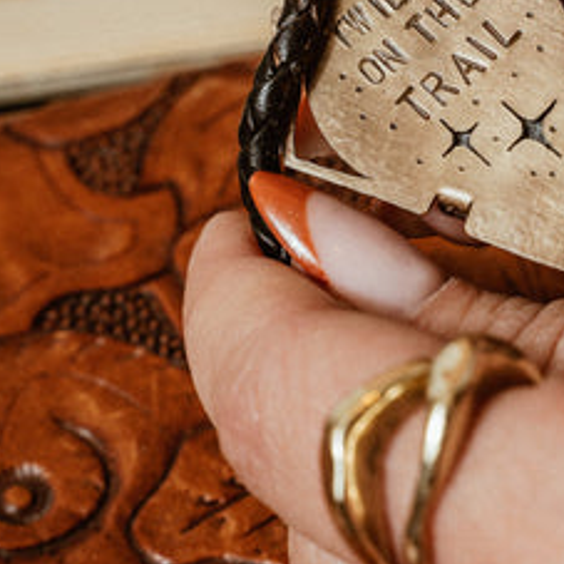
(1) Compare the depth of the engraved metal pendant located at (468,85) and the gold ring located at (438,450); which is closer to the camera?
Solution: the gold ring
(2) Not the pixel distance, the real one: how far is the gold ring located at (438,450) from the engraved metal pendant located at (468,85)? No need to be exact.
Solution: 4 centimetres
